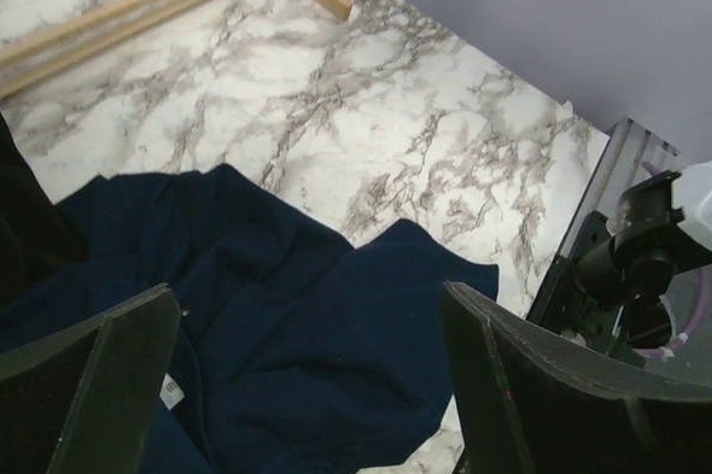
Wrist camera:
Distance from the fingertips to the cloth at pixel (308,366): 210 mm.
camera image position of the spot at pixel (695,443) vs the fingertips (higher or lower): Lower.
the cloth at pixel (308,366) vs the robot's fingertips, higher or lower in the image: Lower.
